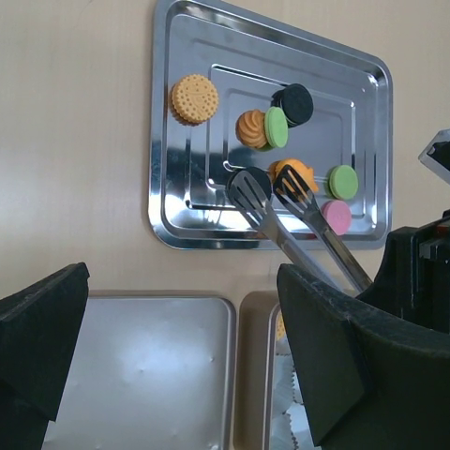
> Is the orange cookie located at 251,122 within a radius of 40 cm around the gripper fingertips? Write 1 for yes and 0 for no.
1
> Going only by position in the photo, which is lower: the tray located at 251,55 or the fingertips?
the fingertips
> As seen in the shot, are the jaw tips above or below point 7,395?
above
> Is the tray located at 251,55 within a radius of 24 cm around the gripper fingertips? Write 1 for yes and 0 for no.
0
